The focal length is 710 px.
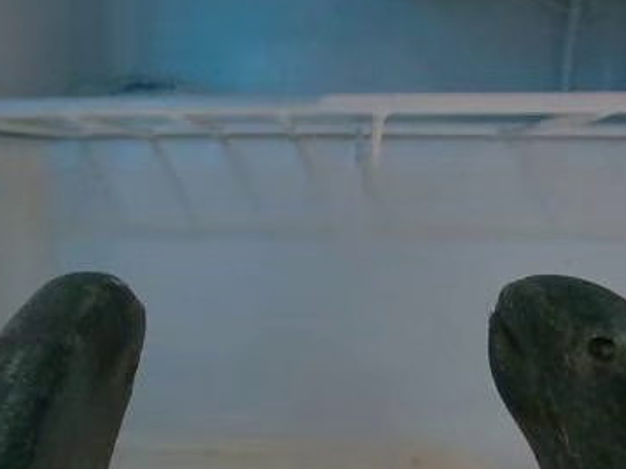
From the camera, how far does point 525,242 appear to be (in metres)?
0.320

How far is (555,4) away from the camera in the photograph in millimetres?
433

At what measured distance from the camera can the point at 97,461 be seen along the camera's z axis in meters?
0.080

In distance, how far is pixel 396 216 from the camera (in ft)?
1.033

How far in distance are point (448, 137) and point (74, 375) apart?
0.855 ft

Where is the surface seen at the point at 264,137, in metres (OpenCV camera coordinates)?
(-0.022, -0.043, 0.316)

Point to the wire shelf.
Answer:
(368, 114)

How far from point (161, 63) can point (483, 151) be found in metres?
0.234

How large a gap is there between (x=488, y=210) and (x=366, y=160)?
58 mm

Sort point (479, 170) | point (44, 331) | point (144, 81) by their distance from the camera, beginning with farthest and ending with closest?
1. point (144, 81)
2. point (479, 170)
3. point (44, 331)

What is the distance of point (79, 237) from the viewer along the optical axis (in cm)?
32.2

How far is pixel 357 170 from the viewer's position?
312 mm

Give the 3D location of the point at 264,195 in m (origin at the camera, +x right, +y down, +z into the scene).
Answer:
(-0.022, -0.018, 0.315)

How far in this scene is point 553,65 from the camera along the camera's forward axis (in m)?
0.438

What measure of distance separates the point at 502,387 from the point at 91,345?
57 millimetres

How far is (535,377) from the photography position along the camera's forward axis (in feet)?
0.290

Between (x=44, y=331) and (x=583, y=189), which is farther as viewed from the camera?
(x=583, y=189)

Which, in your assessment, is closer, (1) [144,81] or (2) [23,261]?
(2) [23,261]
